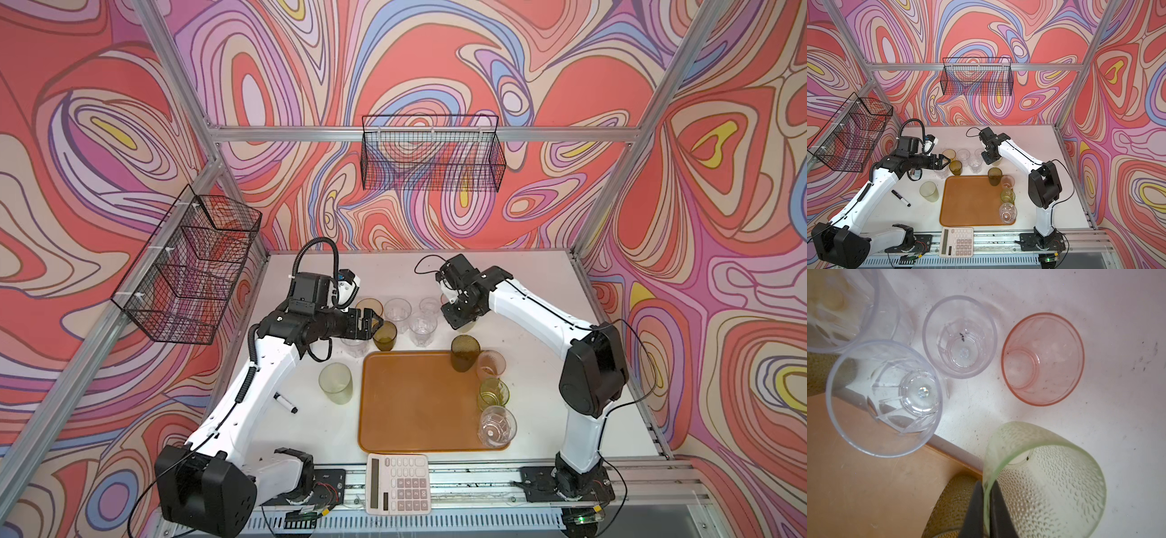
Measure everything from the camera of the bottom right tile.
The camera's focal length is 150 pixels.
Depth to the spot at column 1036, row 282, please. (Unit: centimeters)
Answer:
19.4
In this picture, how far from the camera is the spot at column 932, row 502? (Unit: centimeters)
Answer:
21.5
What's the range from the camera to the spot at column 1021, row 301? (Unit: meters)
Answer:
0.195
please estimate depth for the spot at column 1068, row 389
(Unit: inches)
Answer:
5.4
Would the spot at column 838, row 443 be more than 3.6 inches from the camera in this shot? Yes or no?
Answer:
yes
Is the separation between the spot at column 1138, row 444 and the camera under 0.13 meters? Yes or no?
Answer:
no
